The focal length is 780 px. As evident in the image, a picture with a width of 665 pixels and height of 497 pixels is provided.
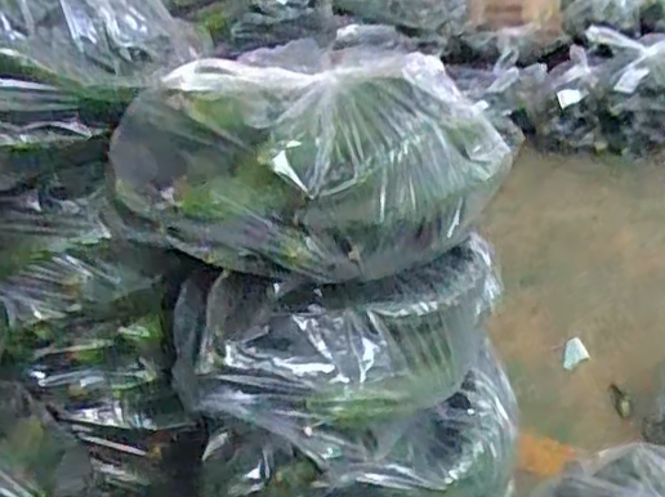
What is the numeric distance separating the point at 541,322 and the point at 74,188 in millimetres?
797

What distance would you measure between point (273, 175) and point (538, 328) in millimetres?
785

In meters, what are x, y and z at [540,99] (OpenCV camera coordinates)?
(0.541, -0.387, 2.056)

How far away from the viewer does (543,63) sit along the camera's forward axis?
2.235 metres

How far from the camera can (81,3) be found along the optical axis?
72.4 centimetres

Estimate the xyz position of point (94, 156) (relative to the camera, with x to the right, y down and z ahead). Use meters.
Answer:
(-0.194, -0.075, 0.637)

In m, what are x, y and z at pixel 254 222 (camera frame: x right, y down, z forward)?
(-0.054, -0.018, 0.540)

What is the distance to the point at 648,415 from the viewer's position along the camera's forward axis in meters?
1.015

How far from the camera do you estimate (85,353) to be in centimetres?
70.1

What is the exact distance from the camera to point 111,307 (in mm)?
679

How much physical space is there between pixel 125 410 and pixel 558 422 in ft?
2.100

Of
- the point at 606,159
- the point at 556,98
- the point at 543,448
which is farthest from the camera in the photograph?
the point at 556,98

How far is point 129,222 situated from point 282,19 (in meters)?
0.941

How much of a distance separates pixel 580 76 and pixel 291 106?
1581 mm

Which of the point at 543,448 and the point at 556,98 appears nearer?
the point at 543,448

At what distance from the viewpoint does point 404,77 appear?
0.651m

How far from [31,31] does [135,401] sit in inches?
13.40

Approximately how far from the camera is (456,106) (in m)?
0.658

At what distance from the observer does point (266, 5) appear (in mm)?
1372

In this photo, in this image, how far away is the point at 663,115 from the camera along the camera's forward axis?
1.769 meters

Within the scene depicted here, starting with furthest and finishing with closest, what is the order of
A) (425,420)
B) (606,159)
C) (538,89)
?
(538,89)
(606,159)
(425,420)

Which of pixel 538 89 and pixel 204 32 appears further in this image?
pixel 538 89

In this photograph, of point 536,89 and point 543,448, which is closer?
point 543,448
